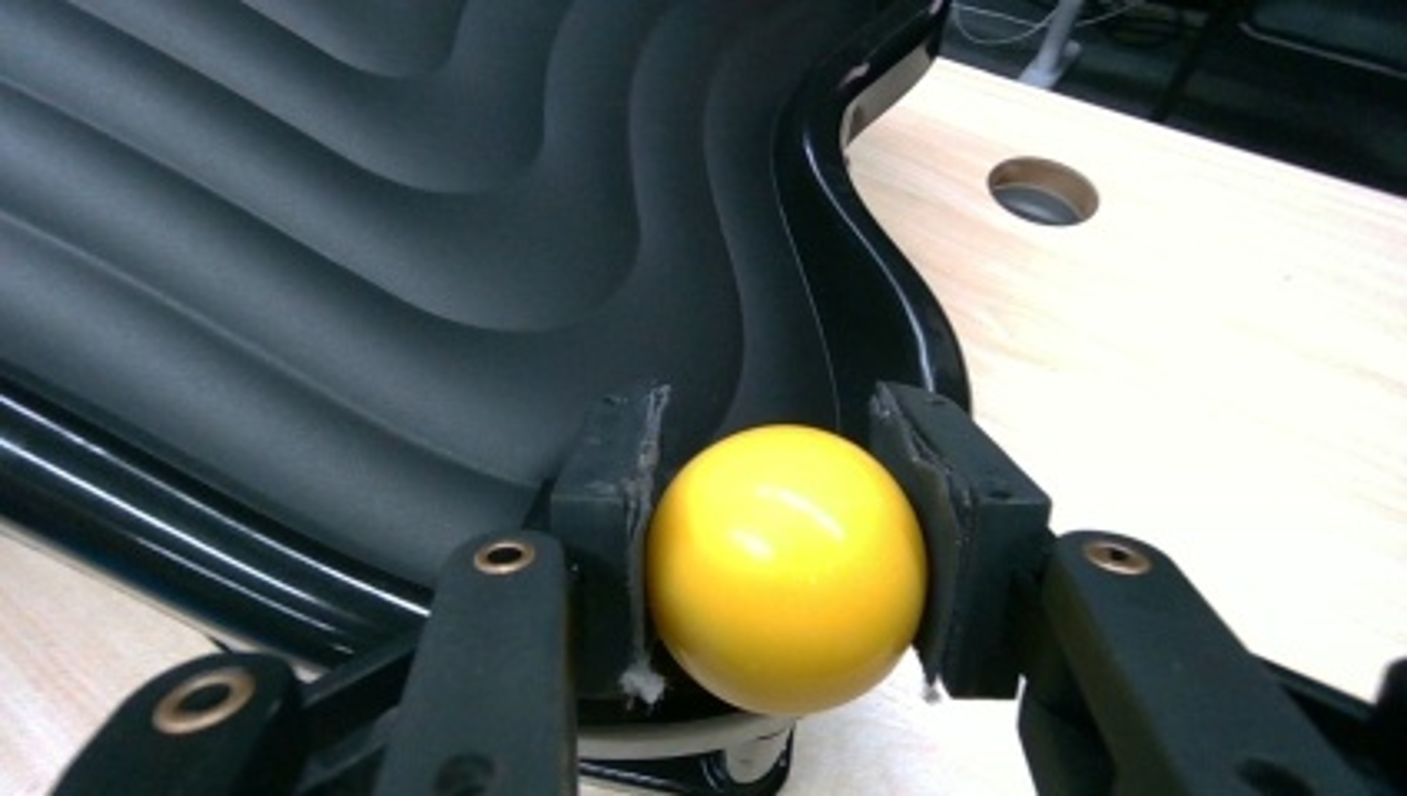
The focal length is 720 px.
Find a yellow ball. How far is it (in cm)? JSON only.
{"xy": [784, 562], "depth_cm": 7.1}
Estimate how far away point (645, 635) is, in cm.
7.7
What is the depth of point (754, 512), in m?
0.074
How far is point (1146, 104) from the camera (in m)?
1.446
